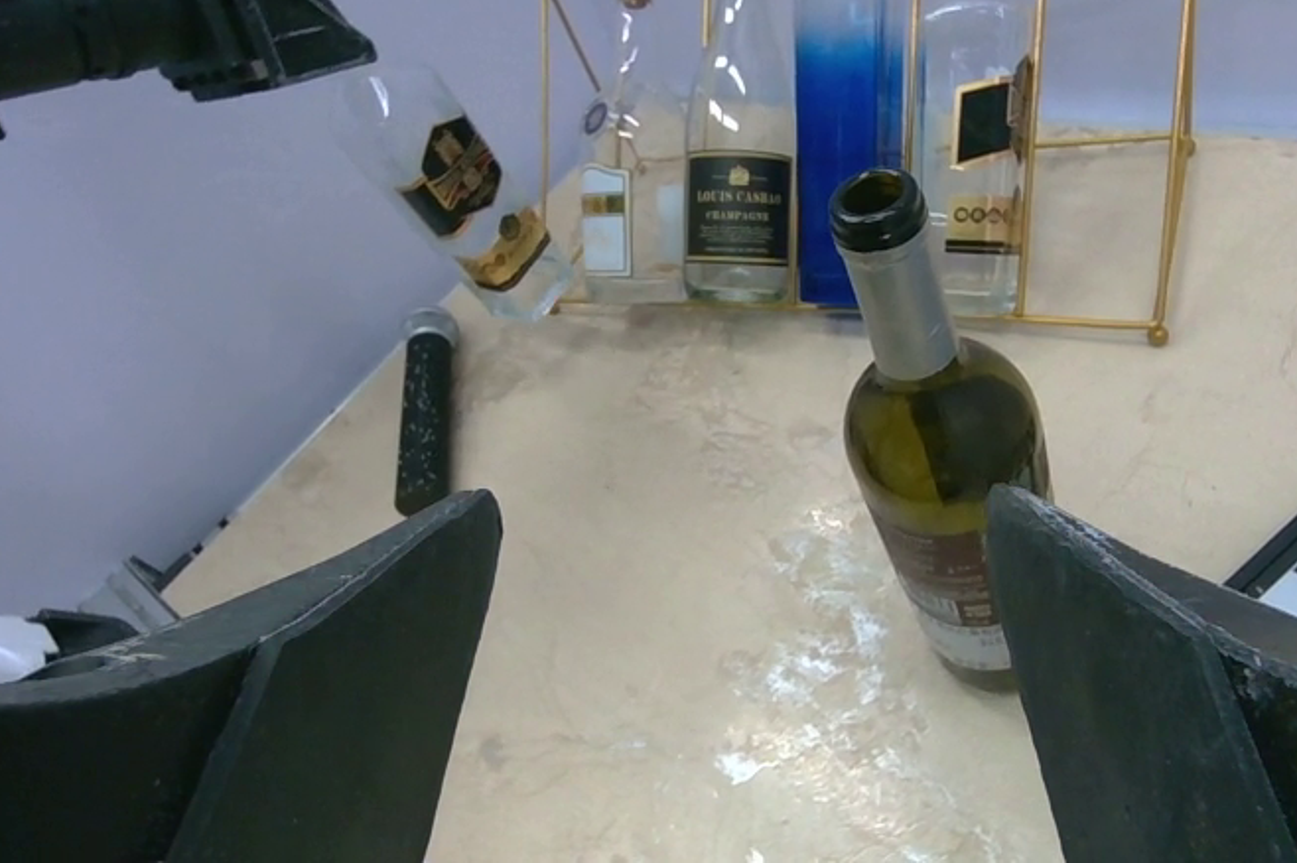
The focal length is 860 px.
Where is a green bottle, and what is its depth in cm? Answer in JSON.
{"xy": [943, 438], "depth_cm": 30.1}
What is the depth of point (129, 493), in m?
0.739
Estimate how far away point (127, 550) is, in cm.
74.8
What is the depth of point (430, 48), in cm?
85.4
